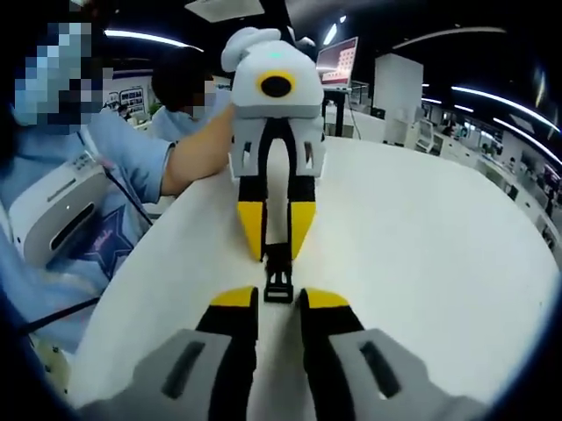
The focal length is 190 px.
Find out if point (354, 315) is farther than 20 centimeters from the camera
No.
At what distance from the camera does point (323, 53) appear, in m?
0.640 meters.
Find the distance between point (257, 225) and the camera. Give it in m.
0.141 meters.
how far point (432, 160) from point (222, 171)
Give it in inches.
25.7 inches.
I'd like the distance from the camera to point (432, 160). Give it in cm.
46.7 centimeters.
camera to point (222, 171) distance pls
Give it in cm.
30.9 centimeters.
